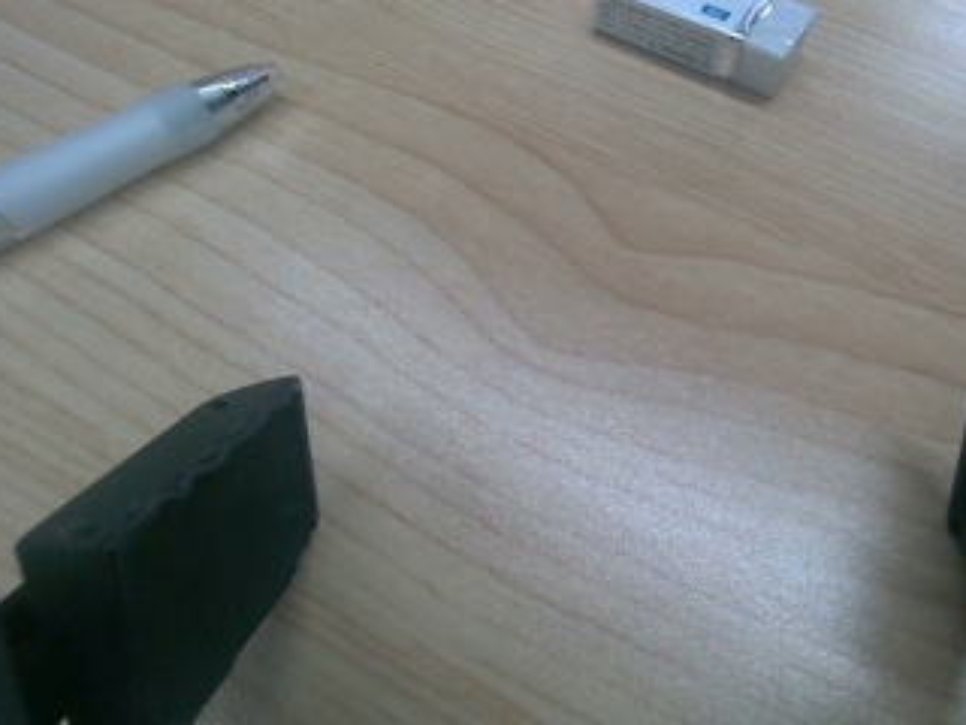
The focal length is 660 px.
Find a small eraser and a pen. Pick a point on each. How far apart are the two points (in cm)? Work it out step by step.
Small eraser: at (707, 34), depth ≈ 13.1 cm
Pen: at (83, 149), depth ≈ 11.8 cm
Difference in the image plane ≈ 11.9 cm
Depth difference = 13.1 − 11.8 = 1.3 cm
Total distance = √(difference in the image plane² + depth difference²) = √(11.9² + 1.3²) = 12.0 cm
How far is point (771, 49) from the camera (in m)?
0.128
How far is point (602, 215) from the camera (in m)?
0.122
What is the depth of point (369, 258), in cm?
11.8
